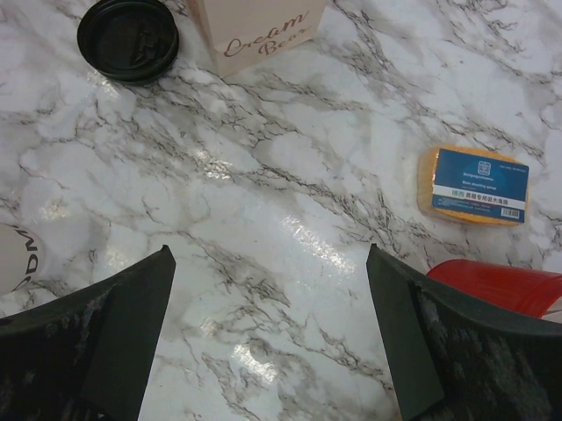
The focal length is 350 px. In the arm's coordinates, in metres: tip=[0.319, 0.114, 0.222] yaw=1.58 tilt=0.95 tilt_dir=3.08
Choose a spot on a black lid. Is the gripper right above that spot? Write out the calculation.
Black lid: at (127, 37)
Going straight down, the gripper lands at: (258, 247)
Gap right in the image ≈ -0.130 m
Gap up in the image ≈ 0.208 m
Image right, in the arm's axes = (cos(yaw), sin(yaw)) = (cos(1.58), sin(1.58)) = (-0.009, 1.000)
Image up, in the arm's axes = (-sin(yaw), cos(yaw)) = (-1.000, -0.009)
Move = gap right · image right + gap up · image up = -0.130 · (-0.009, 1.000) + 0.208 · (-1.000, -0.009) = (-0.207, -0.132) m
Goal = tip + move = (0.319, 0.114) + (-0.207, -0.132) = (0.112, -0.018) m
Length of the move = √((-0.207)² + (-0.132)²) = 0.246 m
Lined up (within 0.02 m)? 0.246 ≥ 0.02, so no
